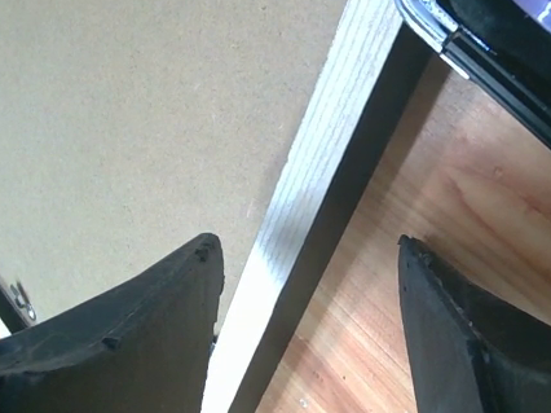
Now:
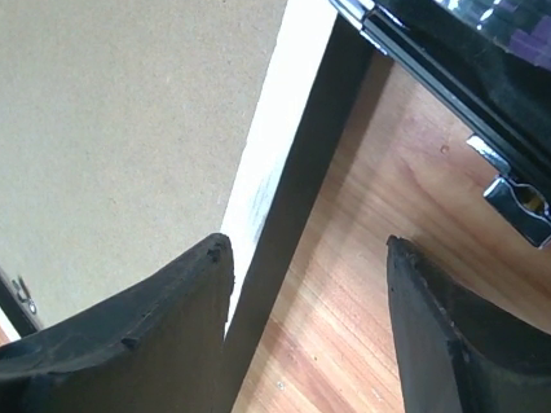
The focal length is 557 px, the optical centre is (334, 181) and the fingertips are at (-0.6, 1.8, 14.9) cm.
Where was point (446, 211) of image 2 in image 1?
[496, 233]
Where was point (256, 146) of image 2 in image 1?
[299, 161]
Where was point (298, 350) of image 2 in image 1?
[324, 368]
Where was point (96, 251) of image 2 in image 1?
[106, 260]
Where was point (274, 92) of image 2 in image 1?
[322, 107]
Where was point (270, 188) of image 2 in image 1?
[313, 205]
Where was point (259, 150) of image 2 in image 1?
[301, 165]
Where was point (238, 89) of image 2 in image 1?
[276, 101]
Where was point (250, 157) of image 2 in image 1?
[291, 171]
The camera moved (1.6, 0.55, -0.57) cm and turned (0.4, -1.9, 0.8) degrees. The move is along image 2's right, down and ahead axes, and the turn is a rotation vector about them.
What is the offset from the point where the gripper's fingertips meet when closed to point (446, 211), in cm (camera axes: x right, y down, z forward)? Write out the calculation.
Same point in image 1: (496, 233)
Lens distortion: small
Corrected for the turn = (496, 233) rotated by (-0.4, 1.9, -0.8) degrees = (517, 235)
Disparity in x = 517 - 446 = 71 px
Pixels from centre = 517 - 334 = 183 px
Depth = (focal length × move right - pixels from centre × move ahead) / disparity = (557 × 1.6 - 183 × (-0.57)) / 71 = (891.2 - (-104.31)) / 71 = 995.51 / 71 = 14.0 cm
Right of the camera = (x - centre x) × depth / focal length = (446 - 334) × 14.0 / 557 = 2.8 cm
Down from the camera = (y - centre y) × depth / focal length = (211 - 181) × 14.0 / 557 = 0.8 cm
From the fingertips = (right, down, depth) - fingertips = (2.8, 0.8, 14.0) - (-0.6, 1.8, 14.9) = (3.4, -1.0, -0.9) cm
Would closing now pinch that exact spot? maybe
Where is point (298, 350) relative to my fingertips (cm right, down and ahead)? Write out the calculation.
Same point in image 1: (324, 368)
Lens distortion: small
Corrected for the turn = (324, 368) rotated by (-0.4, 1.9, -0.8) degrees = (345, 372)
Disparity in x = 345 - 298 = 47 px
Pixels from centre = 345 - 334 = 11 px
Depth = (focal length × move right - pixels from centre × move ahead) / disparity = (557 × 1.6 - 11 × (-0.57)) / 47 = (891.2 - (-6.27)) / 47 = 897.47 / 47 = 19.1 cm
Right of the camera = (x - centre x) × depth / focal length = (298 - 334) × 19.1 / 557 = -1.2 cm
Down from the camera = (y - centre y) × depth / focal length = (350 - 181) × 19.1 / 557 = 5.8 cm
From the fingertips = (right, down, depth) - fingertips = (-1.2, 5.8, 19.1) - (-0.6, 1.8, 14.9) = (-0.6, 4.0, 4.2) cm
Would closing now pinch that exact spot? no
